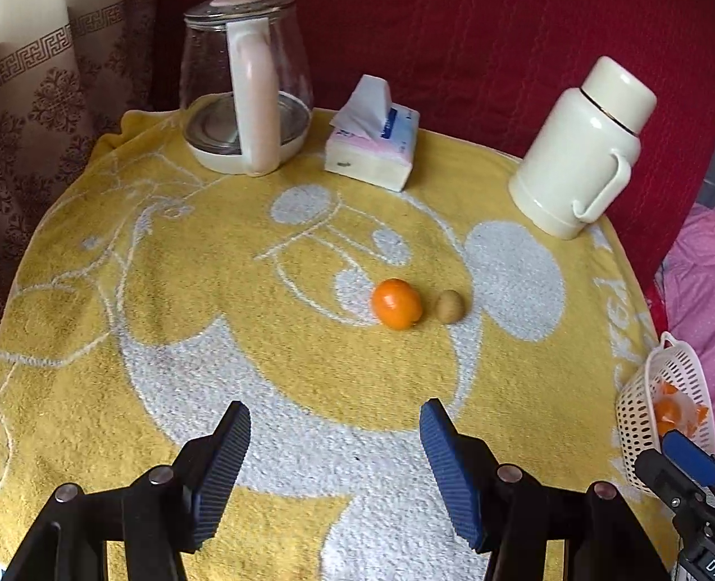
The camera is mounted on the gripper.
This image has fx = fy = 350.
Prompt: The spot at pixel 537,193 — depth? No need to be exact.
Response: 39 centimetres

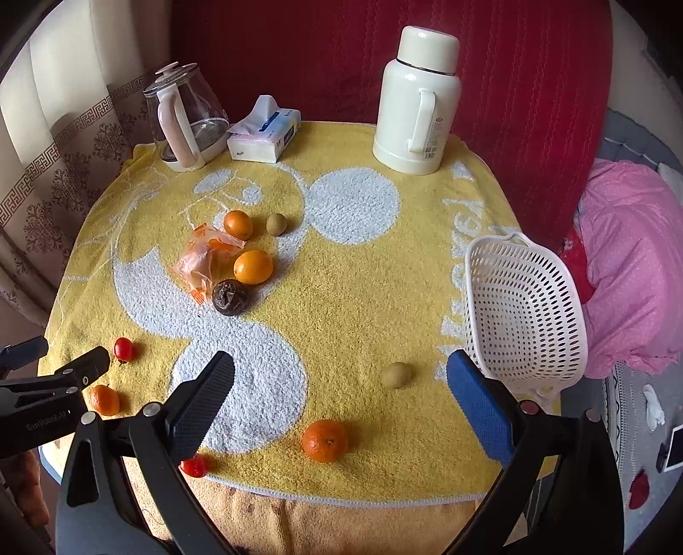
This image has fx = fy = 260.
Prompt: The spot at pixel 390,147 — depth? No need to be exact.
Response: 38 centimetres

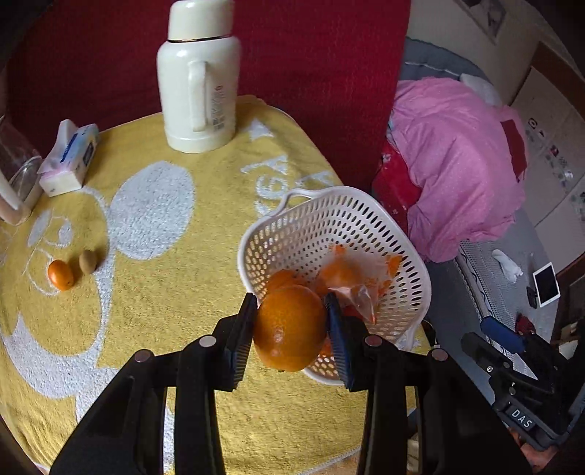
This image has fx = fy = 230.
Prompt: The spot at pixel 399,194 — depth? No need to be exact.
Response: 104 centimetres

